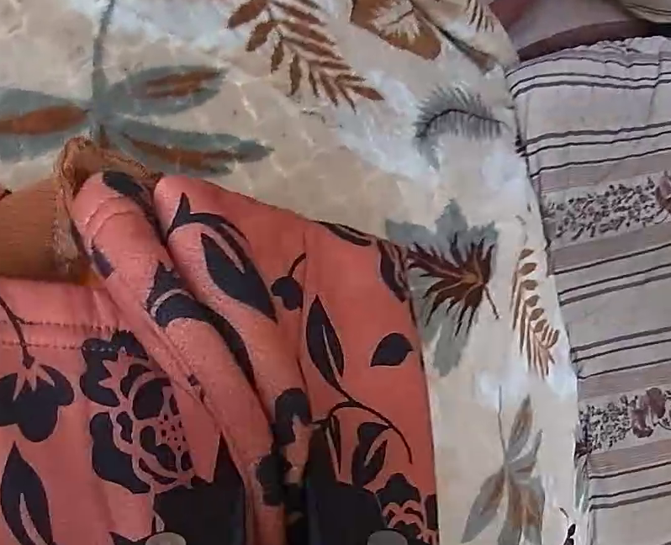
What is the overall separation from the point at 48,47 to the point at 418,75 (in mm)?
349

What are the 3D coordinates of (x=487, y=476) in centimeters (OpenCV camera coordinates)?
(11.8, 14.9, 35.5)

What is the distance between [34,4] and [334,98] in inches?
7.69

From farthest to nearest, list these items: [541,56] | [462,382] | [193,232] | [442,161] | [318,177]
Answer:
[541,56], [442,161], [462,382], [318,177], [193,232]

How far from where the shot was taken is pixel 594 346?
58.6 centimetres

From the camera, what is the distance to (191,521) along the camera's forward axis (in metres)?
0.082

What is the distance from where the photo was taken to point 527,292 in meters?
0.512

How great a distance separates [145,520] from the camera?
0.138 metres

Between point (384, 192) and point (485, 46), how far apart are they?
37.7 centimetres

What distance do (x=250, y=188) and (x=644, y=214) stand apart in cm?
54.5

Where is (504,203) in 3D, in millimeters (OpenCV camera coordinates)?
(166, -69, 485)

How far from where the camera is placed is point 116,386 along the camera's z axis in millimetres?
145

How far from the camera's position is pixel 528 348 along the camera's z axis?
48.0 cm

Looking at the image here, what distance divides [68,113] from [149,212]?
87mm

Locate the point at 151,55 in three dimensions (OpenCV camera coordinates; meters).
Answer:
(-0.085, -0.106, 0.222)

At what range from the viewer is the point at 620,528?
1.704 ft

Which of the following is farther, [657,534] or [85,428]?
[657,534]

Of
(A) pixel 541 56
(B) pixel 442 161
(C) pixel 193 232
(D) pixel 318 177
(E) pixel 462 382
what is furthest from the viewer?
(A) pixel 541 56

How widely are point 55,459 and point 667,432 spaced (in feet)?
2.125

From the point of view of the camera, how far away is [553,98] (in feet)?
2.024

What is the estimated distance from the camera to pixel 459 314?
0.379 meters

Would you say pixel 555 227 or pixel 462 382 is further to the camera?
pixel 555 227

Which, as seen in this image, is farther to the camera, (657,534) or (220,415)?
(657,534)
